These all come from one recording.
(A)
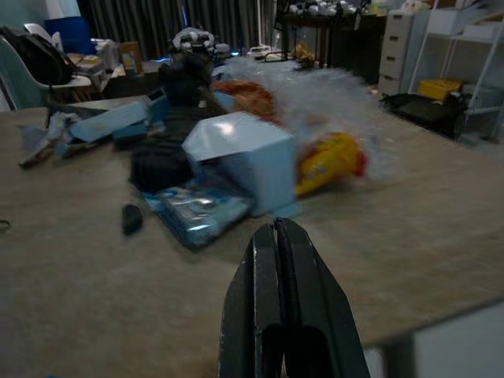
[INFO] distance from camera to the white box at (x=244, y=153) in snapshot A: 9.9 in
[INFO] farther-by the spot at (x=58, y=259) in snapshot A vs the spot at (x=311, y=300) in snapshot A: 7.1 in
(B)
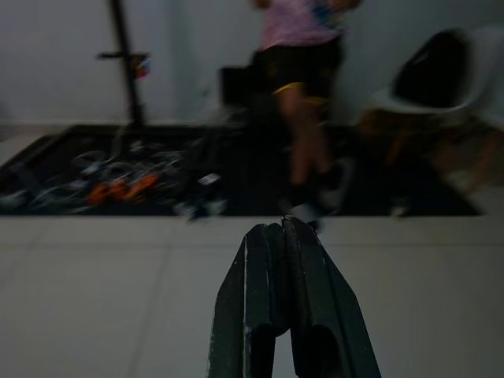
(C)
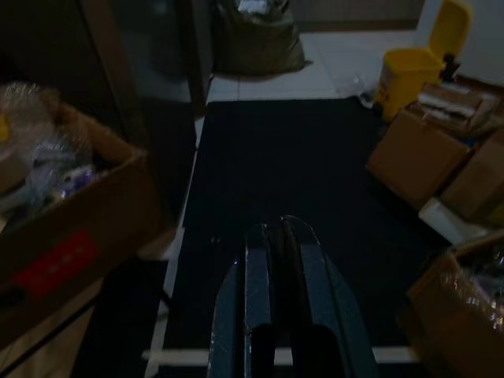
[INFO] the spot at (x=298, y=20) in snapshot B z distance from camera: 44.3 in
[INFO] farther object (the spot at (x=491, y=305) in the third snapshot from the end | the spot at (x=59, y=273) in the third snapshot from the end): the spot at (x=59, y=273) in the third snapshot from the end
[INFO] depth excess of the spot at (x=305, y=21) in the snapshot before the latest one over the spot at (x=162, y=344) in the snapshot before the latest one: 7.4 in
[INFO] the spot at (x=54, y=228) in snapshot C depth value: 16.3 in
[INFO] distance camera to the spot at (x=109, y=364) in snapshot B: 35.4 in
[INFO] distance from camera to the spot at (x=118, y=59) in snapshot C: 27.3 in
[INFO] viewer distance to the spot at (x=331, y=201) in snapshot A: 11.8 in
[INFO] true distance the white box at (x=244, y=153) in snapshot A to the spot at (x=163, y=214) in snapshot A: 3.8 in
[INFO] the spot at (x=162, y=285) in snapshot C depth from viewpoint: 36.8 in
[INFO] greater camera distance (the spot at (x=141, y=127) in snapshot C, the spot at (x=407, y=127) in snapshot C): the spot at (x=407, y=127) in snapshot C
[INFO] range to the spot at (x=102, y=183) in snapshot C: 17.3 in
